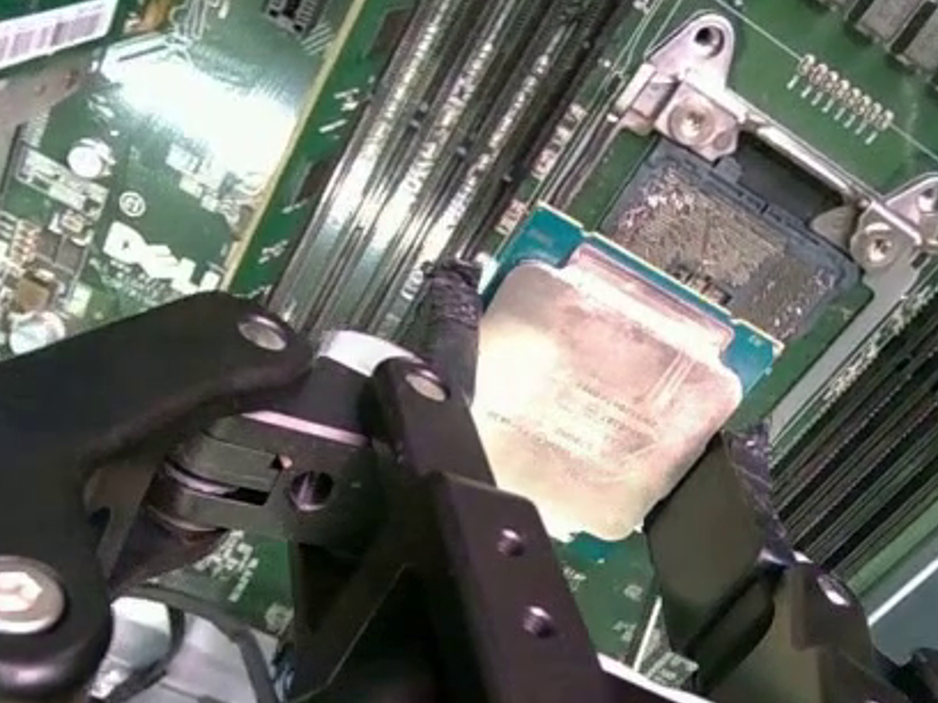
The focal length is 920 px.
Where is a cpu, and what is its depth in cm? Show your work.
Position in the image: (591, 373)
Edges: (481, 327), (698, 456)
Size in the image = √((698 − 481)² + (456 − 327)²) = 252 px
Actual size ≈ 4.1 cm
Distance = focal length × actual size ÷ size in the image = 920 × 4.1 ÷ 252 = 15.0 cm
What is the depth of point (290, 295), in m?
0.195
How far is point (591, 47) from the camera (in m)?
0.167
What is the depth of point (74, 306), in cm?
20.4
